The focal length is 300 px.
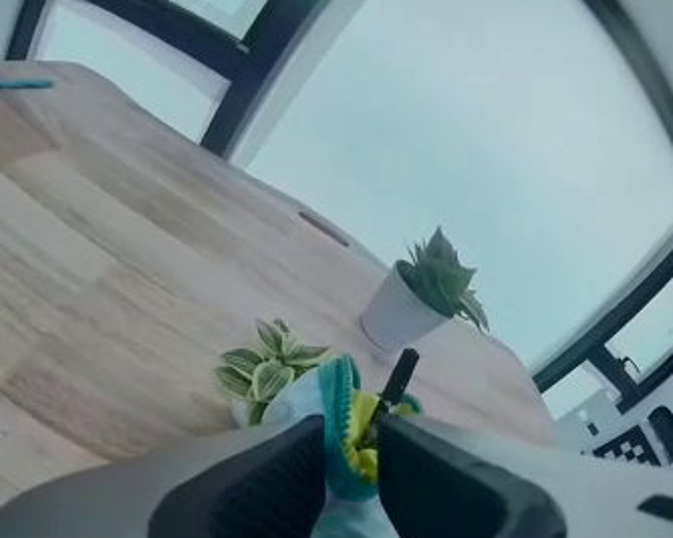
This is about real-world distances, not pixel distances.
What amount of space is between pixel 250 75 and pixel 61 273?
0.72 m

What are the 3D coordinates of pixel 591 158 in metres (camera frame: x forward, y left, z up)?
(0.822, -0.870, 0.384)

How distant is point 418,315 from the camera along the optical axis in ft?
1.19

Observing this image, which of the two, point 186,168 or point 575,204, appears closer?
point 186,168

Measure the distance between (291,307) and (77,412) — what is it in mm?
245

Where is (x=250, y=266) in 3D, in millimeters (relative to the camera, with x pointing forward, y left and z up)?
(375, 108, 3)

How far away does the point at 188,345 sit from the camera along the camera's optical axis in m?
0.24

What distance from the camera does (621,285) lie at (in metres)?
1.05

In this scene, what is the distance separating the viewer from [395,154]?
2.906 feet

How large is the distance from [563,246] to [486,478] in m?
1.25

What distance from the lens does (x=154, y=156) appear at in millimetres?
421

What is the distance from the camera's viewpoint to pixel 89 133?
1.157 ft

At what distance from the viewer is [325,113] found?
84.2 cm

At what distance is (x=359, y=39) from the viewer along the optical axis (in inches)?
28.92

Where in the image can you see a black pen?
(397, 371)

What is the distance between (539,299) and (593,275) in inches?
10.40

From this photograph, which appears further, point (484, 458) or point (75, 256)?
point (75, 256)

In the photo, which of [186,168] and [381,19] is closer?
[186,168]
